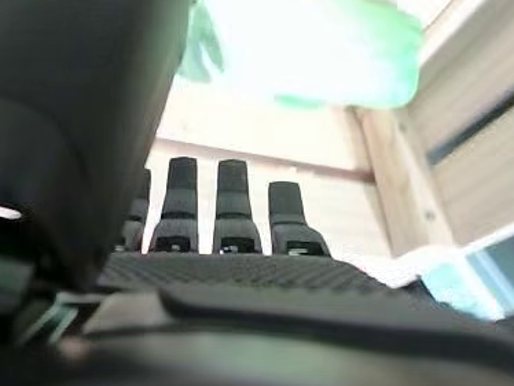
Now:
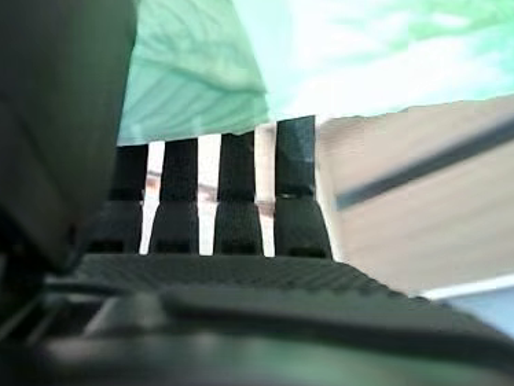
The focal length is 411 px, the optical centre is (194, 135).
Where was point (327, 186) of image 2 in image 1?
[416, 146]
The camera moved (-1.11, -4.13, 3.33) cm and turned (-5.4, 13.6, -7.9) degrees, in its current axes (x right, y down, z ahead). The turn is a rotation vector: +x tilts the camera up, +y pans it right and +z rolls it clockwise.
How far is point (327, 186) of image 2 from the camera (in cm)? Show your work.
In image 1: (416, 146)
Lens distortion: small
With the camera's turn undone = (416, 146) rotated by (5.4, -13.6, 7.9) degrees = (302, 129)
Parallax in y = 129 - 186 = -57 px
Pixels from centre = 129 - 135 = -6 px
Depth = (focal length * move down - pixels from centre * move ahead) / parallax = (411 * (-4.13) - (-6) * 3.33) / (-57) = (-1697.43 - (-19.98)) / (-57) = -1677.45 / (-57) = 29.4 cm
